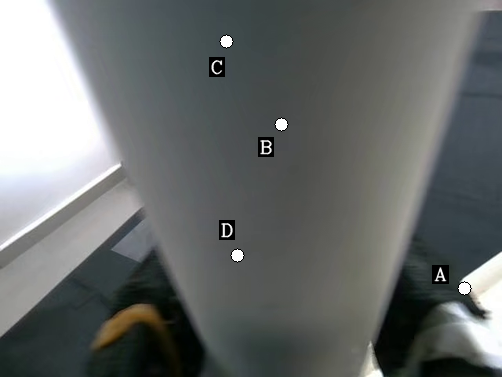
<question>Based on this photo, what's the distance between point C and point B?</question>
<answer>0.5 inches</answer>
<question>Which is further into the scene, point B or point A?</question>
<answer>point A</answer>
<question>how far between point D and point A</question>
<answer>1.9 inches</answer>
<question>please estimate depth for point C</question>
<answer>1.5 inches</answer>
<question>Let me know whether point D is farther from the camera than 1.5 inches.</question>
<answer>yes</answer>
